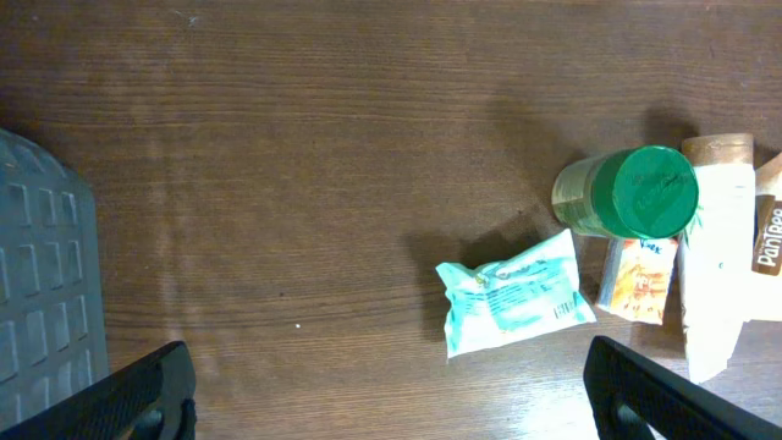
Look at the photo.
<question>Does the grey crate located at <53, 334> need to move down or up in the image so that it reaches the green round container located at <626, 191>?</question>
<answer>up</answer>
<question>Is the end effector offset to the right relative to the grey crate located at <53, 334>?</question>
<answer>yes</answer>
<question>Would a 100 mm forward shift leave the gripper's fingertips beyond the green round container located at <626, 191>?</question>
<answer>no</answer>
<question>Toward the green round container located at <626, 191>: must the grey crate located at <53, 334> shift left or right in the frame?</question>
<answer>right</answer>
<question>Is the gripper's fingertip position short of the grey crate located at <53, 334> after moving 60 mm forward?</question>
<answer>yes</answer>
